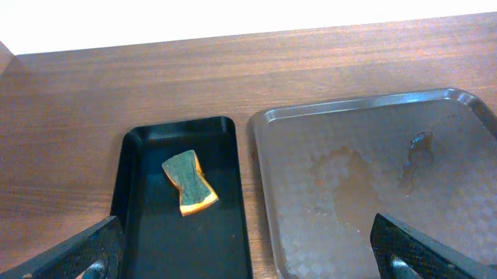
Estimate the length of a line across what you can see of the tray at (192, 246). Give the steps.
Physical span ≈ 18.7 cm
Edge pixels: (111, 212), (242, 196)
Apparent span = √((242 − 111)² + (212 − 196)²) = 132 px
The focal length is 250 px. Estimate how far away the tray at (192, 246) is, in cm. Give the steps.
Distance from the camera = focal length × physical span / apparent span = 250 × 18.7 / 132 = 35.4 cm
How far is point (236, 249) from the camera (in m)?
0.345
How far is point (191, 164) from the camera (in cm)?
39.0
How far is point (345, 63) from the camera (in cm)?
54.1
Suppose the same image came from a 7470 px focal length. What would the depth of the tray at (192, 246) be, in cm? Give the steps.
Distance from the camera = focal length × physical span / apparent span = 7470 × 18.7 / 132 = 1058.2 cm
